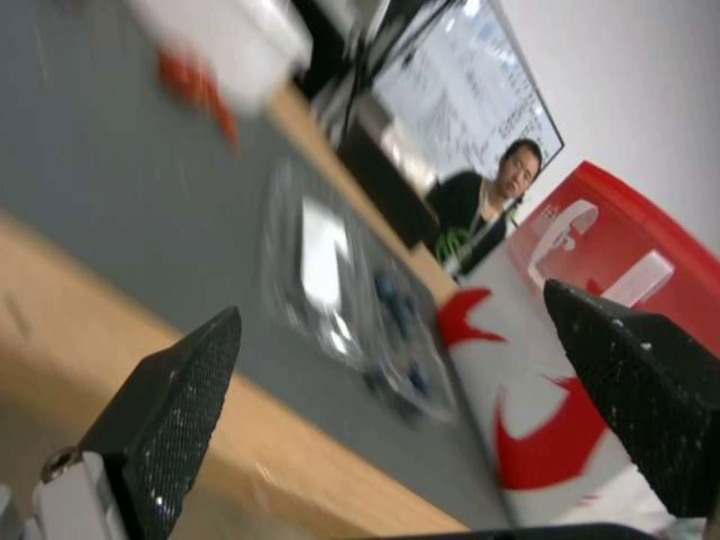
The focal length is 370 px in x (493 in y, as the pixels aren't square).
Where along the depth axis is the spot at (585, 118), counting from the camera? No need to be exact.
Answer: 274cm
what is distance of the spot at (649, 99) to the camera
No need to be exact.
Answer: 272cm
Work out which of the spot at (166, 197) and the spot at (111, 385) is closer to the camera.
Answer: the spot at (111, 385)
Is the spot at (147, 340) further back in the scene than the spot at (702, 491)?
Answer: yes
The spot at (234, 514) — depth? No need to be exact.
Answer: 18cm
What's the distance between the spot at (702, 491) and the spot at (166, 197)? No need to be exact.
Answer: 27cm
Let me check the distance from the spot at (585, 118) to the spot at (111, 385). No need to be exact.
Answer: 329cm
